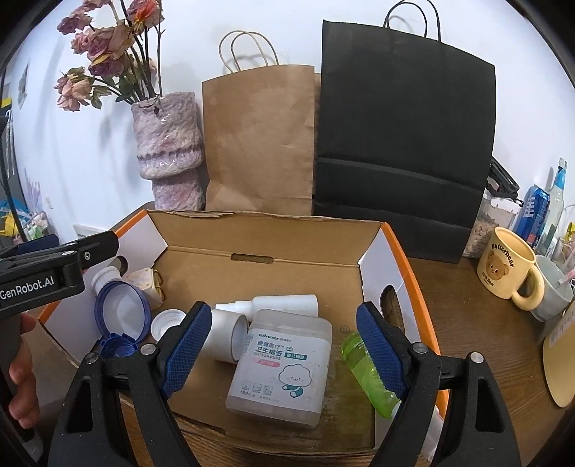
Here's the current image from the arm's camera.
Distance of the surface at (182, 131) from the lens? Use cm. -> around 30.8 centimetres
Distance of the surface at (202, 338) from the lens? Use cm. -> around 9.5 centimetres
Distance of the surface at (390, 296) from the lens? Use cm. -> around 18.2 centimetres
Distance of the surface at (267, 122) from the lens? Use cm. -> around 29.7 centimetres
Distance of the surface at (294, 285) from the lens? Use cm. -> around 25.5 centimetres
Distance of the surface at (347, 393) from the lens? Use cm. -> around 14.5 centimetres
